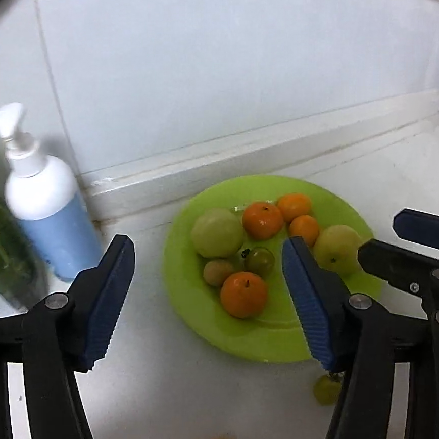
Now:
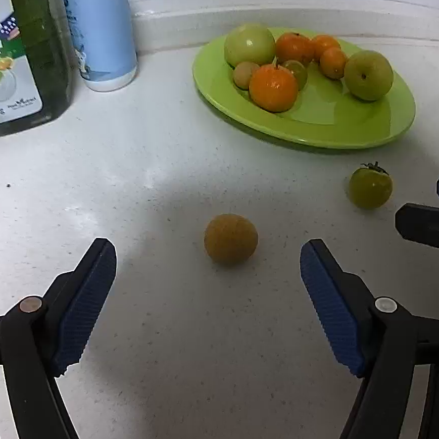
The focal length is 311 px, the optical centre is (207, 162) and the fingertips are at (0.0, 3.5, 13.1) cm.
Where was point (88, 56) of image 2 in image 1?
[56, 267]
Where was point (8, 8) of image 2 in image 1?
out of view
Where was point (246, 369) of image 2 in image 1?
out of view
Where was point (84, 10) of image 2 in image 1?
[43, 237]
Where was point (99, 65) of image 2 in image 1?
[68, 273]
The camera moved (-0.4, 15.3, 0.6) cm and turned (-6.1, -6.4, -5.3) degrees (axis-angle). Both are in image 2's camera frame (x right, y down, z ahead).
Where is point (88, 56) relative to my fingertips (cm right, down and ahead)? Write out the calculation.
In image 1: (56, 267)
Lens distortion: too large to triangulate
Estimated depth ≈ 25.9 cm
Right of the camera ≈ -10.9 cm
Down from the camera ≈ -9.7 cm
Offset = (right, down, depth) - fingertips = (-10.9, -9.7, 25.9) - (0.0, 3.5, 13.1) = (-10.9, -13.2, 12.8) cm
Would the fingertips close on that exact spot? no
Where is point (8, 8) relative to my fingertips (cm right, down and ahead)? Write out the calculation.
In image 1: out of view, so can't triangulate
Estimated depth ≈ 17.6 cm
Right of the camera ≈ -14.9 cm
Down from the camera ≈ -11.5 cm
Offset = (right, down, depth) - fingertips = (-14.9, -11.5, 17.6) - (0.0, 3.5, 13.1) = (-14.9, -15.0, 4.5) cm
Would the fingertips close on that exact spot? no
